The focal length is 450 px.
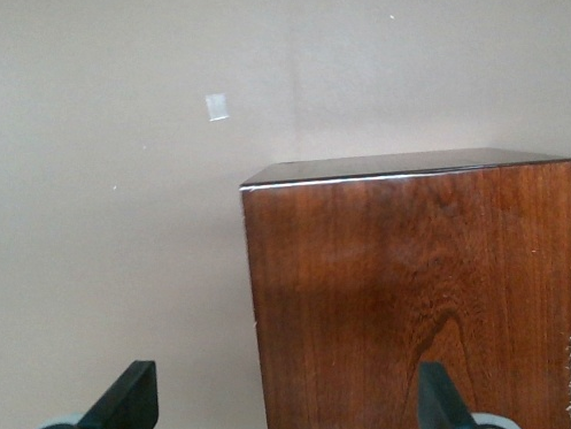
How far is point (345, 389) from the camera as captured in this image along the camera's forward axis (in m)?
0.368

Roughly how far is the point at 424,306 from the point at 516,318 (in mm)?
75

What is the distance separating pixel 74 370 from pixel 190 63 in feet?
1.437

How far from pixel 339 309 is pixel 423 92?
299mm

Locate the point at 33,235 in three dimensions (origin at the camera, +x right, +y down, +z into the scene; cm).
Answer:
(-32.4, 2.7, 59.1)

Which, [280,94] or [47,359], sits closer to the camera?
[280,94]

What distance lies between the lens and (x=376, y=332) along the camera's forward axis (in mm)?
357

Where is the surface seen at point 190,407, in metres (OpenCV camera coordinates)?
(-0.130, 0.265, 0.618)

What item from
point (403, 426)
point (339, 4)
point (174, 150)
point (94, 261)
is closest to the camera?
point (403, 426)

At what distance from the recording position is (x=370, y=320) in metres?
0.355

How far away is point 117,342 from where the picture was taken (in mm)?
608

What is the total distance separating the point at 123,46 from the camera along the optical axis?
536 mm

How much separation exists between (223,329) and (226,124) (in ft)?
0.869

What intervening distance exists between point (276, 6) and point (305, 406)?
1.399ft

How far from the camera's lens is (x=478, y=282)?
1.121ft

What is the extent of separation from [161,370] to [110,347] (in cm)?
7.4

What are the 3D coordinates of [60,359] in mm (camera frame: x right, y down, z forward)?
(-305, 197, 621)

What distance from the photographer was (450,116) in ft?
1.703

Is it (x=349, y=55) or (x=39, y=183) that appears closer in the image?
(x=349, y=55)

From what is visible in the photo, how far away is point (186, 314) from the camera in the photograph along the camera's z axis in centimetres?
59.3

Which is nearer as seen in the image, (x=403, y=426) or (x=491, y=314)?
(x=491, y=314)

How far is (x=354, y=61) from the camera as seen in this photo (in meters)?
0.517

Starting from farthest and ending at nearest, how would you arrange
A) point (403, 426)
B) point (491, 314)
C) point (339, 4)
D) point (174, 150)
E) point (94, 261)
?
point (94, 261) > point (174, 150) > point (339, 4) > point (403, 426) > point (491, 314)
